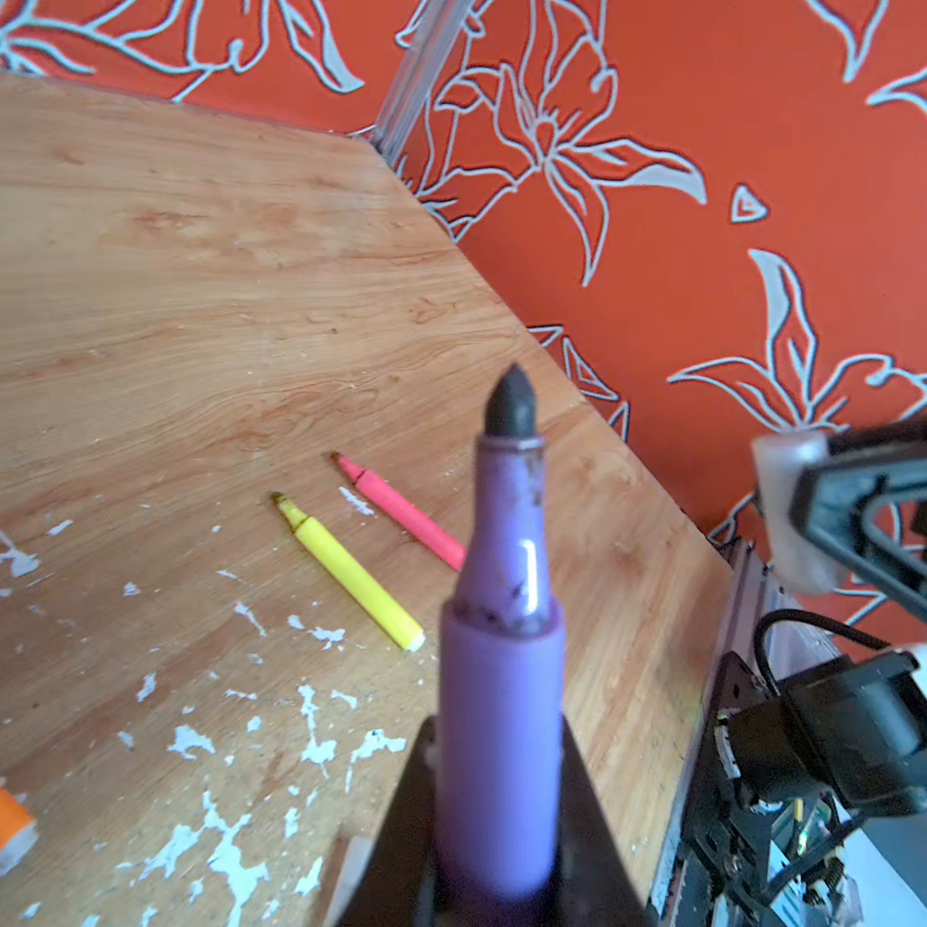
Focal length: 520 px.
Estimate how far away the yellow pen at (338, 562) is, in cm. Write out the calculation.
Actual size ≈ 12.4 cm
Edge pixels: (273, 494), (420, 646)
Size in pixels = √((420 − 273)² + (646 − 494)²) = 211 px
Distance from the camera = focal length × actual size ÷ size in pixels = 520 × 12.4 ÷ 211 = 30.6 cm
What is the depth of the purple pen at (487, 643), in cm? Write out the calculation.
Actual size ≈ 1.4 cm
Edge pixels: (441, 642), (564, 646)
Size in pixels = √((564 − 441)² + (646 − 642)²) = 123 px
Distance from the camera = focal length × actual size ÷ size in pixels = 520 × 1.4 ÷ 123 = 5.9 cm
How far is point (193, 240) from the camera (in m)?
0.41
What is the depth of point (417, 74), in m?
0.72
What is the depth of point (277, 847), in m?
0.23
